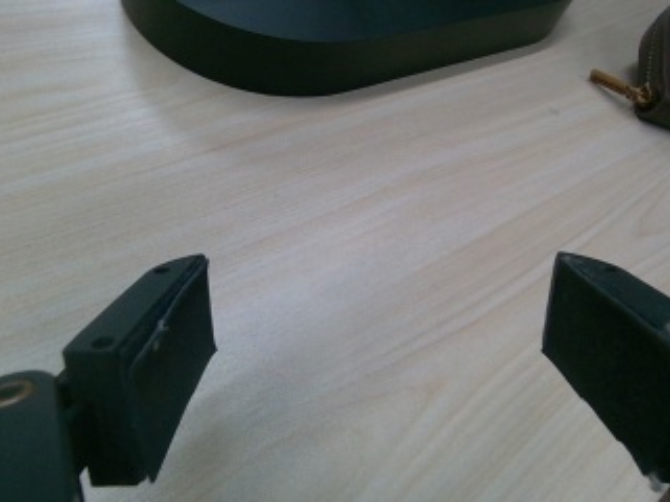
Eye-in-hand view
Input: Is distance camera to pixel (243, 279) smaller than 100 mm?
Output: nope
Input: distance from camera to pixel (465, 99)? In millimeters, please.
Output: 238 mm
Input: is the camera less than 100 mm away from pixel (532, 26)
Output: nope
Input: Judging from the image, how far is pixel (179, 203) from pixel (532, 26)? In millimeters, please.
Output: 233 mm
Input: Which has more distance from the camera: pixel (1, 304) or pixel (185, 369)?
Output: pixel (1, 304)
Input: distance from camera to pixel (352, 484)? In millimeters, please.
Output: 131 mm
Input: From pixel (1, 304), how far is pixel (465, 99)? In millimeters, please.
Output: 220 mm
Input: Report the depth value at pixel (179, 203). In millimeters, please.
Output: 165 mm
